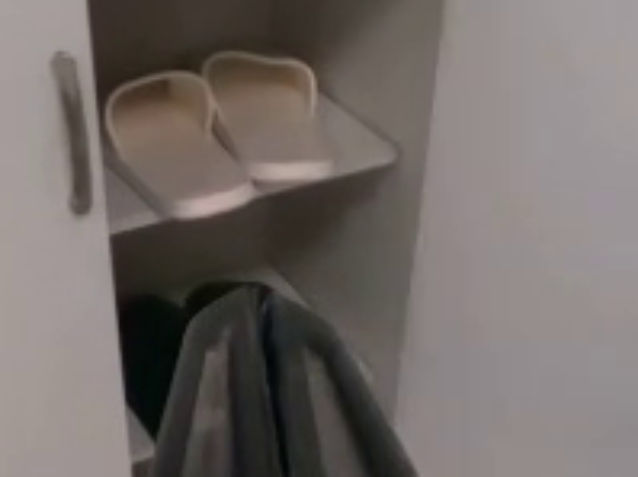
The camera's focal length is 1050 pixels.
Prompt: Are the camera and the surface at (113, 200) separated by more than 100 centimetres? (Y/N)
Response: N

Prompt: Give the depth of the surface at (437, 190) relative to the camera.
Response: Approx. 66.3 centimetres

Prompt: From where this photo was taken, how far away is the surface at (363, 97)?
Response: Approx. 68.7 centimetres

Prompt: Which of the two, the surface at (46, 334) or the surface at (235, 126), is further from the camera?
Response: The surface at (235, 126)

